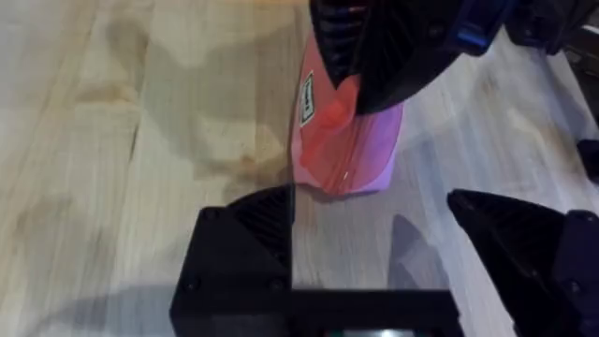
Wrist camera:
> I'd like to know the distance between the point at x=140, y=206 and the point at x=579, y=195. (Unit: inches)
Around 14.9 in, point to point.
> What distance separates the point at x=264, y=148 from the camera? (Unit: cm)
Depth: 27.3 cm.
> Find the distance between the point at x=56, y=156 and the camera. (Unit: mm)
The point at x=56, y=156 sits about 240 mm away.
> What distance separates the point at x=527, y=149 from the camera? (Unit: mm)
Approximately 327 mm.
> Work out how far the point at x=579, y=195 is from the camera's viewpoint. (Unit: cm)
It's about 31.6 cm away.
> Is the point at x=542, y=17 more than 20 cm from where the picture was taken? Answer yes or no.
yes
